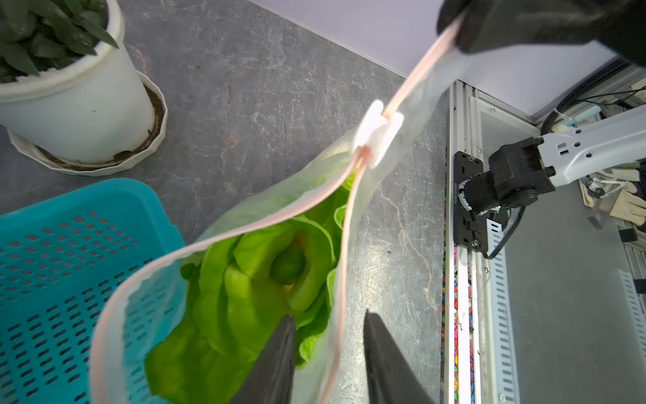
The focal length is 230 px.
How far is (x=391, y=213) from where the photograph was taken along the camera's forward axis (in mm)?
406

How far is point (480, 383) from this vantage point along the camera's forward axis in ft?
1.159

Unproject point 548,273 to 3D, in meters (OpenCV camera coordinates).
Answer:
(0.455, 0.143, 0.463)

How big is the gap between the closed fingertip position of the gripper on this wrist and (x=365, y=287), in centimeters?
27.2

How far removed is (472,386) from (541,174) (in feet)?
1.025

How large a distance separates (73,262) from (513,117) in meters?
0.894

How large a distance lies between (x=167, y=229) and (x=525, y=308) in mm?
583

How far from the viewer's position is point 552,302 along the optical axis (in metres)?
0.442

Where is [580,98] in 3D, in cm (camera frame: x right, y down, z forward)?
(60.9, -22.6, 54.1)

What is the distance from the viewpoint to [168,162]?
0.327 m

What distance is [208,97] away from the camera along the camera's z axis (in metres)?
0.378

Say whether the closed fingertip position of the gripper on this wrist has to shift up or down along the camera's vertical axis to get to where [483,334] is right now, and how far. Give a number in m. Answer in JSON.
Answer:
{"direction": "down", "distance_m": 0.162}

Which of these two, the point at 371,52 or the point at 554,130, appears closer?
the point at 371,52

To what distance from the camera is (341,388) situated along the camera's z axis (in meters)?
0.296

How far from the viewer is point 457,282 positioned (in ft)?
1.313

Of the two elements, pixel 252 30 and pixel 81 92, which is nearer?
pixel 81 92

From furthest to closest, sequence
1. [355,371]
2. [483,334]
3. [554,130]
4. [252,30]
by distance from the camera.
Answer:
[554,130]
[252,30]
[483,334]
[355,371]

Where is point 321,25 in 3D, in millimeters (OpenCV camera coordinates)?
(-10, -363, 505)

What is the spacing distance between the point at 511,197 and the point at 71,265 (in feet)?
1.873

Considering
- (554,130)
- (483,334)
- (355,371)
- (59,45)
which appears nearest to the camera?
(59,45)

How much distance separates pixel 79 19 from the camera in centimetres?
19.9

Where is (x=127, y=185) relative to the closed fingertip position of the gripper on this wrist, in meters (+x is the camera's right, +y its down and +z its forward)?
(-0.186, -0.062, 0.116)

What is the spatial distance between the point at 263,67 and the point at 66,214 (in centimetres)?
35.7

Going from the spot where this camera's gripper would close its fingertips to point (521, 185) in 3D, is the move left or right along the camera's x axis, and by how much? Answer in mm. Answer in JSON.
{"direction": "right", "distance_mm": 288}

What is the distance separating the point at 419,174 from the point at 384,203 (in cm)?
10.7

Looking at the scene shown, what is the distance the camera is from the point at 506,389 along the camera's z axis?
1.187 feet

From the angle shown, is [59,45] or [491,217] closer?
[59,45]
